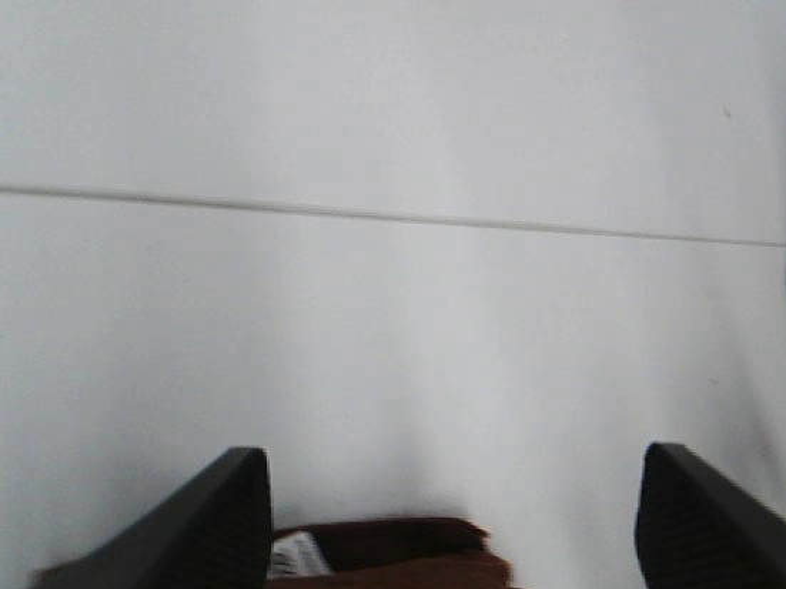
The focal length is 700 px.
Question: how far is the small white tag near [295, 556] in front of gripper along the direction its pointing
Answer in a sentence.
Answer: Along the gripper's pointing direction, the small white tag near [295, 556] lies ahead of the fingertips by 0.107 m.

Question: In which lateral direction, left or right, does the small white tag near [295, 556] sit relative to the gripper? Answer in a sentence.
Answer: Relative to the end effector, the small white tag near [295, 556] falls on the left.

